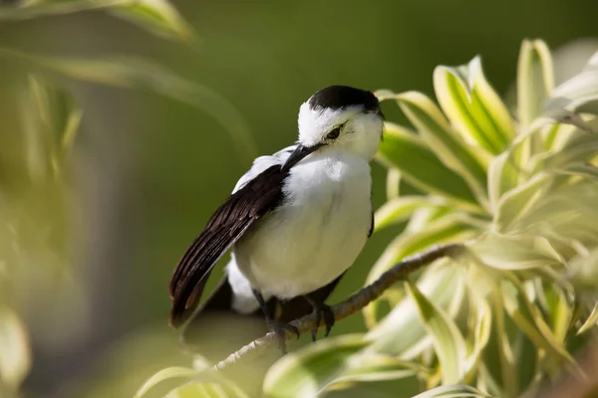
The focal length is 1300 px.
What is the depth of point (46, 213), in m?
0.419
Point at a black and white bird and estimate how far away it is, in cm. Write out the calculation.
Position in the image: (291, 219)
Endpoints: (177, 326), (377, 99)
Apparent size = sqrt((377 - 177)**2 + (326 - 99)**2) = 303 px
Physical size ~ 9.8 cm
Depth = focal length * physical size / apparent size = 1300 * 9.8 / 303 = 42.0 cm
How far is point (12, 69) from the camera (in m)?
0.442
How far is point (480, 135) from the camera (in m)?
0.508
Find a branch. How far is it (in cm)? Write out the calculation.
Position in the image: (349, 303)
Endpoints: (215, 369), (458, 244)
Apparent size = sqrt((458 - 215)**2 + (369 - 244)**2) = 273 px
Physical size ~ 9.1 cm
Depth = focal length * physical size / apparent size = 1300 * 9.1 / 273 = 43.3 cm
